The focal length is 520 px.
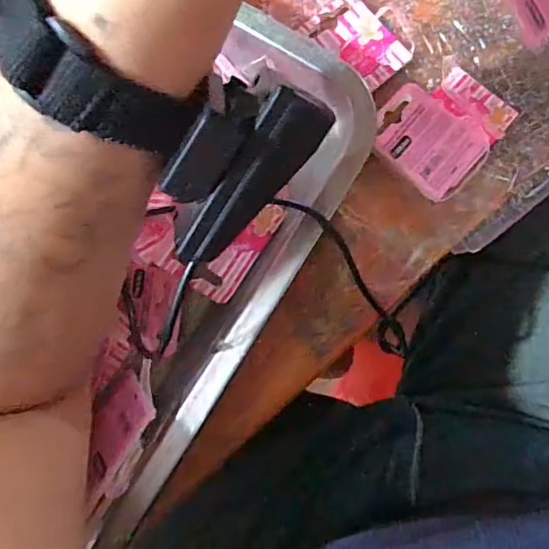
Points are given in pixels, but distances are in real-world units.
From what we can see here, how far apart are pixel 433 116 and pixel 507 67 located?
0.193 feet

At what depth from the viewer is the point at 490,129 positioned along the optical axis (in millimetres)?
278

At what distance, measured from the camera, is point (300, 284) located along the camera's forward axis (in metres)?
0.29

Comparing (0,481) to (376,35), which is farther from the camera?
(376,35)

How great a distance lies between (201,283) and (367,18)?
18.3 cm

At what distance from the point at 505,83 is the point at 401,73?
62mm

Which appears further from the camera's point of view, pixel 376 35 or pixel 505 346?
pixel 505 346

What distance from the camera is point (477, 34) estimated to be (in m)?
0.28

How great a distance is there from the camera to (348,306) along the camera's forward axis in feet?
0.95

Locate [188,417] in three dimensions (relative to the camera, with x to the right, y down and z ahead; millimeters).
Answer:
(-35, 58, 239)

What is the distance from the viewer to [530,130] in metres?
0.28

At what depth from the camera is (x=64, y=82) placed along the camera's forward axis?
5.50 inches

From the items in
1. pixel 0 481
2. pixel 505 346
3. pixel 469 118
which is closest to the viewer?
pixel 0 481

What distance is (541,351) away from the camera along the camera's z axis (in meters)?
0.39

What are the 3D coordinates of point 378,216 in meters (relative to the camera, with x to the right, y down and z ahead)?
(0.062, -0.035, 0.292)

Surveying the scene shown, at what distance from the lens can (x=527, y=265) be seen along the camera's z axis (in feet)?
1.28

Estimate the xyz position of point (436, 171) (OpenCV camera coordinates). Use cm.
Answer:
(9.3, -6.0, 28.0)

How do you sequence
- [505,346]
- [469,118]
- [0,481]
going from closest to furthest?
1. [0,481]
2. [469,118]
3. [505,346]

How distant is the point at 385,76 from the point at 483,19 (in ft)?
0.24

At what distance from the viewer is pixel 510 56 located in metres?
0.28

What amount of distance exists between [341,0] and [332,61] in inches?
2.87

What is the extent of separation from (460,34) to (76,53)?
24.0 centimetres
